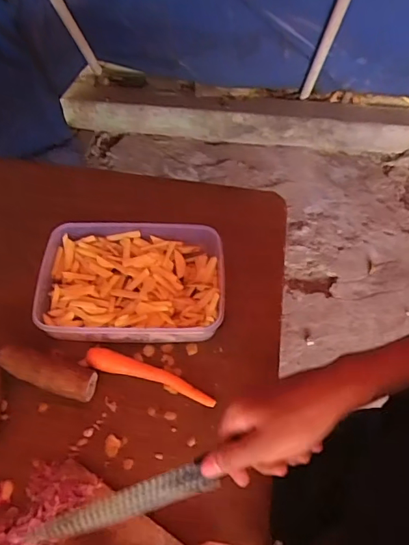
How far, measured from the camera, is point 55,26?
163.4cm

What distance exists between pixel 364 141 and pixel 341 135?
0.376 ft

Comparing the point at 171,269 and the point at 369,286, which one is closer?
the point at 171,269

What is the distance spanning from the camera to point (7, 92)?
5.093ft

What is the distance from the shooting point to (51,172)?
87.8 centimetres

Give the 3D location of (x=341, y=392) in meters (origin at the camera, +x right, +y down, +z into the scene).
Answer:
(0.100, 0.088, 0.357)

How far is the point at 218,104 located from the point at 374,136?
2.292 ft

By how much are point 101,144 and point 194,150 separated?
1.413 ft

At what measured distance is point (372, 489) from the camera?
33.4cm

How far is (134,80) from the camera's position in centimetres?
215.3

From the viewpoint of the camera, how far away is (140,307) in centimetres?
71.2

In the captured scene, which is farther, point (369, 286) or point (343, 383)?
point (369, 286)

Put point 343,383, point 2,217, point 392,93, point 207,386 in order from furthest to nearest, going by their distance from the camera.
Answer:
point 392,93
point 2,217
point 207,386
point 343,383

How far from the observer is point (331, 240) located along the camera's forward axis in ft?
6.140

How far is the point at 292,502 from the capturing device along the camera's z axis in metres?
0.450

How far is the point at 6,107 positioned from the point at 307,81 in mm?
1228

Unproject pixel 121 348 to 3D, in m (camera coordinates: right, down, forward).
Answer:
(-0.120, 0.110, 0.695)

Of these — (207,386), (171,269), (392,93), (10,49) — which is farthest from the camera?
(392,93)

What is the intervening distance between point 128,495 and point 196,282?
36.4 cm

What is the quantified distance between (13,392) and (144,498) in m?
0.304

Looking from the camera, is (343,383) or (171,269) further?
(171,269)

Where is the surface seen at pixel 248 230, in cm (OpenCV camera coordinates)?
(7.4, -7.1, 82.1)

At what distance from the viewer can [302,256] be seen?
1.814m
